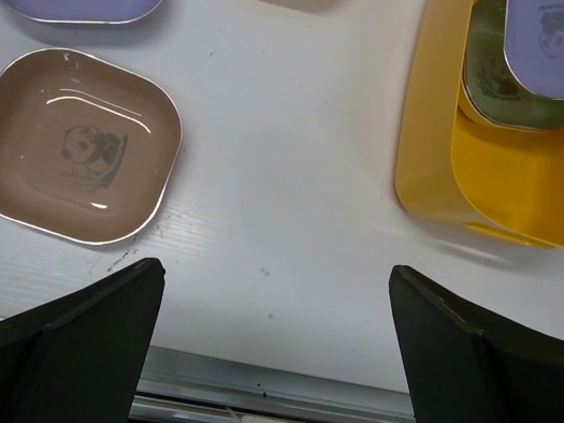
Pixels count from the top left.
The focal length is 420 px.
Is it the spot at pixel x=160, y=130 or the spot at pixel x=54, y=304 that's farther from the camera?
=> spot at pixel x=160, y=130
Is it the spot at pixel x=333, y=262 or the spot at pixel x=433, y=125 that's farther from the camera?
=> spot at pixel x=333, y=262
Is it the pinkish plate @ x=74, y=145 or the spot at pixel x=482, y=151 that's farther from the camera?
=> spot at pixel x=482, y=151
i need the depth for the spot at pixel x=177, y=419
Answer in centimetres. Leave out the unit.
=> 34.9
